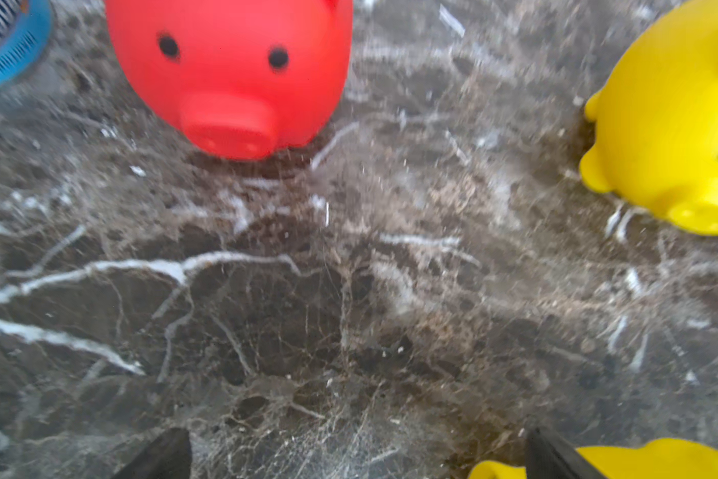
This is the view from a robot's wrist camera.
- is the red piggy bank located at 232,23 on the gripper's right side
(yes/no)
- no
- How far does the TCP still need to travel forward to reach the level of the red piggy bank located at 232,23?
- 0.071 m
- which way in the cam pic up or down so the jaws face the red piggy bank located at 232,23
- up
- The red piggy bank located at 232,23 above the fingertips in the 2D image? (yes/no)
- yes
